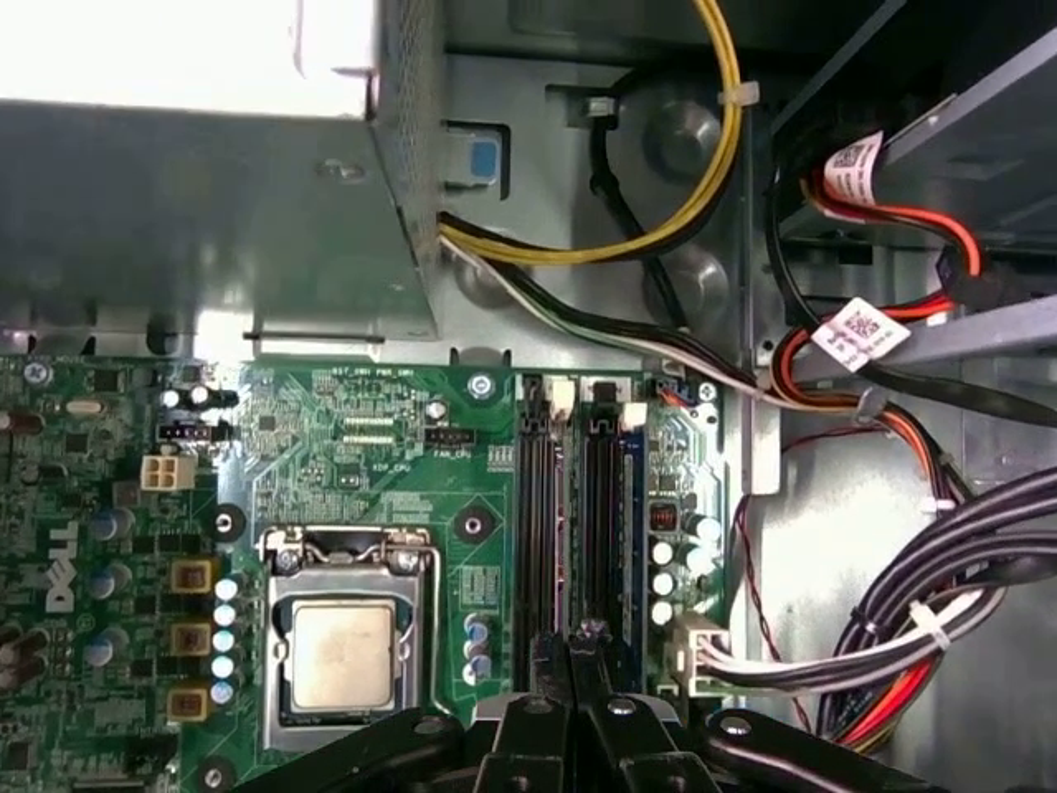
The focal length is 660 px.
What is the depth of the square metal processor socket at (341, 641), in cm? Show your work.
Physical span ≈ 3.2 cm
Endpoints: (341, 600), (341, 709)
Span in the image = 709 − 600 = 109 px
Depth = focal length × physical span / span in the image = 660 × 3.2 / 109 = 19.4 cm
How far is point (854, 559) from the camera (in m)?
0.230
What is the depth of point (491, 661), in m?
0.195
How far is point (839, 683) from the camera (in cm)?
16.0
